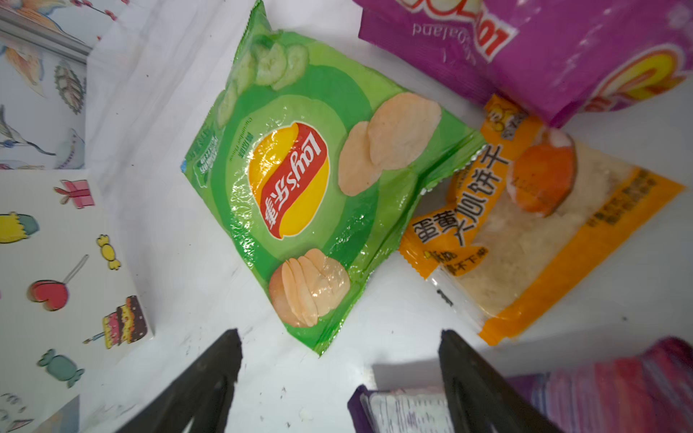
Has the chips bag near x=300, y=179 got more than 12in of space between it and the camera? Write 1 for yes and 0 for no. 0
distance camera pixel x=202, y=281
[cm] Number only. 26.3
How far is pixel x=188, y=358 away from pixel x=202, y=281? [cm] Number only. 8.4
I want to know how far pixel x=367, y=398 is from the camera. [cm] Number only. 14.6
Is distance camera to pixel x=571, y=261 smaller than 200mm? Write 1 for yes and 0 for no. 1
